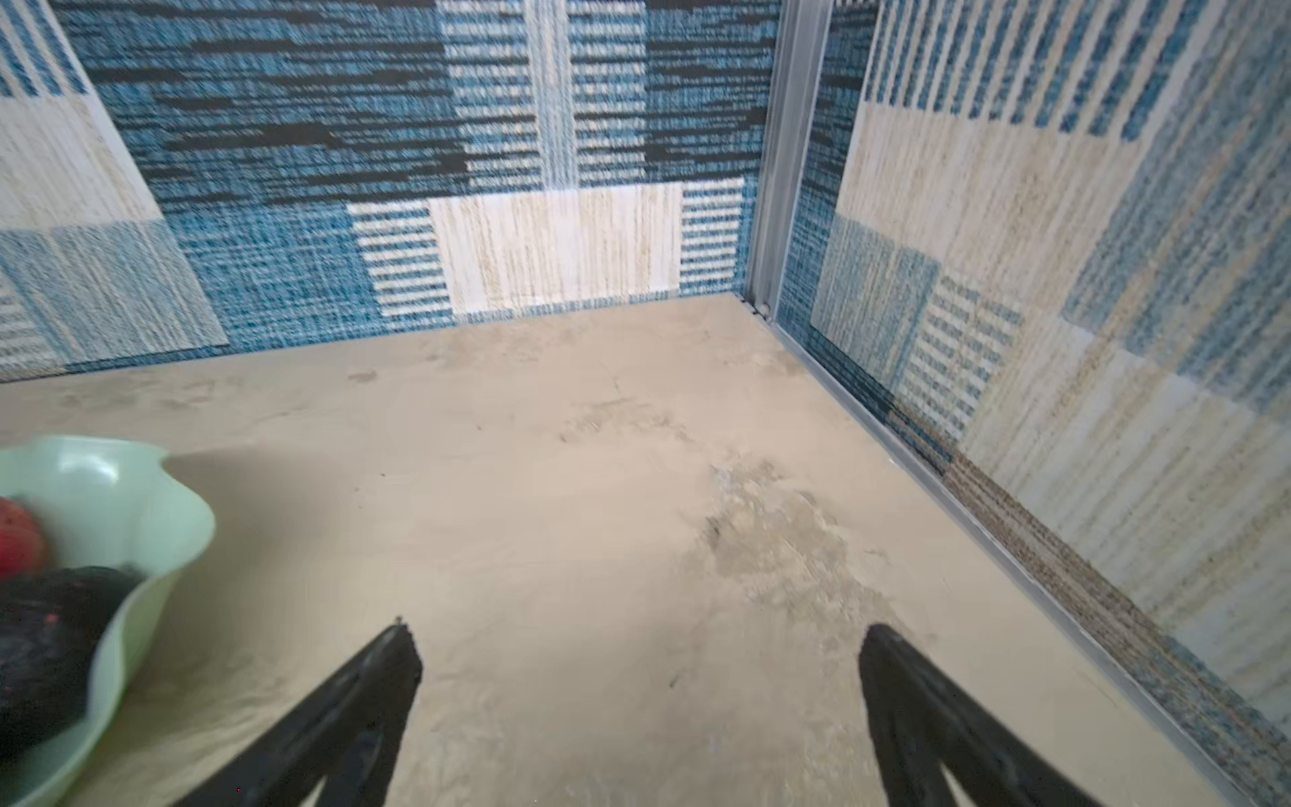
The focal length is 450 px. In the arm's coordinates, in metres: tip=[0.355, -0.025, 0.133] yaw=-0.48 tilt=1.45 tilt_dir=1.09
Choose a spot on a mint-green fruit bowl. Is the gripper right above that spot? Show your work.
Mint-green fruit bowl: at (114, 511)
Where the gripper would land: below the image
Error right in the image ≈ -0.255 m
Error up in the image ≈ 0.107 m
Image right, in the arm's axes = (cos(yaw), sin(yaw)) = (cos(-0.48), sin(-0.48)) = (0.887, -0.462)
Image up, in the arm's axes = (-sin(yaw), cos(yaw)) = (0.462, 0.887)
Move = error right × image right + error up × image up = -0.255 × (0.887, -0.462) + 0.107 × (0.462, 0.887) = (-0.177, 0.213) m
New position = tip + move = (0.355, -0.025) + (-0.177, 0.213) = (0.178, 0.188) m
Length of the move = √((-0.177)² + 0.213²) = 0.277 m
Lined up (within 0.02 m)? 0.277 ≥ 0.02, so no
